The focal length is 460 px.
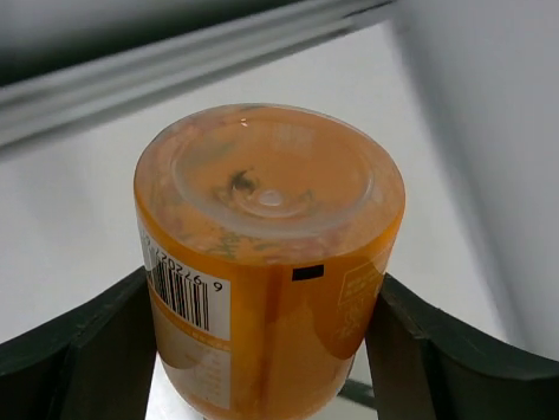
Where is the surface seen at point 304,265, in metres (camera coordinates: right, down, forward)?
(0.005, 0.010, 0.087)

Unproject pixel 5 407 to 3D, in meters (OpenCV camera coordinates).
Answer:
(-0.038, 0.027, 0.063)

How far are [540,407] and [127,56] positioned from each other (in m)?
0.460

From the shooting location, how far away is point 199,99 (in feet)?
1.416

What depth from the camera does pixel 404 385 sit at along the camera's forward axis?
0.320ft

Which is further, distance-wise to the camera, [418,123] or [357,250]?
[418,123]

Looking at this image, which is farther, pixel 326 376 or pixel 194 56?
pixel 194 56

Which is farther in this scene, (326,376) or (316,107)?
(316,107)

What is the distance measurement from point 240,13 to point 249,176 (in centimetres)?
57.9

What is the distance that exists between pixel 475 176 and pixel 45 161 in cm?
51.3

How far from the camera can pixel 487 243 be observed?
2.000ft

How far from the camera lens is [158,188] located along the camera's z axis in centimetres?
10.0

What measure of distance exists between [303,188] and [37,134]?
35.0 cm

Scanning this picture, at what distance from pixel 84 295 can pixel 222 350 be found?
0.312 metres

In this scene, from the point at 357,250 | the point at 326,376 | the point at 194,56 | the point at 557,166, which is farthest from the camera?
the point at 557,166

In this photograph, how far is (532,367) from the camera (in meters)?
0.066

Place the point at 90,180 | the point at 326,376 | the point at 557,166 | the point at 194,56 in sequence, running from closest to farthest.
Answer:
the point at 326,376 < the point at 90,180 < the point at 194,56 < the point at 557,166

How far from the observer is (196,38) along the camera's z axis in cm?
47.1

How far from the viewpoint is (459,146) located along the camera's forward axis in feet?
1.968

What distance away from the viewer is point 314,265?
0.288 feet

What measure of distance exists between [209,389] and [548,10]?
53.2cm

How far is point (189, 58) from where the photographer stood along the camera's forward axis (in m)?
0.453

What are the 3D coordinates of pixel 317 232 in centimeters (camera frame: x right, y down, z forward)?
(0.8, 0.5, 9.3)
